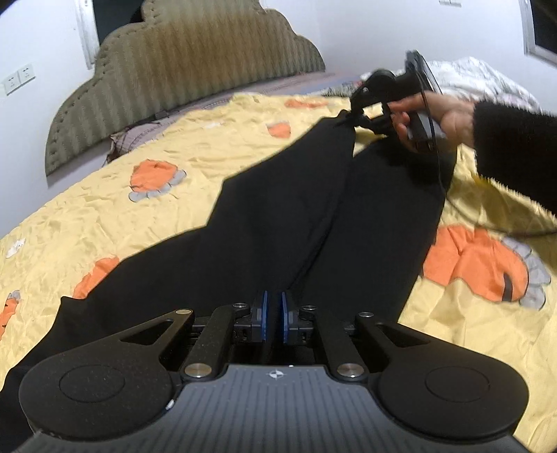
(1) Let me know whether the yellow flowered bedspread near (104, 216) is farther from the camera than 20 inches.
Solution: No.
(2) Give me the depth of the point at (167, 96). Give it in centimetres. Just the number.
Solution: 112.1
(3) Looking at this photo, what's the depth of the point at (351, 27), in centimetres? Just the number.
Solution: 151.5
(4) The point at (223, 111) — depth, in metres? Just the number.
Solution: 0.696
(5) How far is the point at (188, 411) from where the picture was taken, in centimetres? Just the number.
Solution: 4.4
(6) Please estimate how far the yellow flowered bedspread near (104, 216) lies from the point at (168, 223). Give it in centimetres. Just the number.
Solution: 13.9
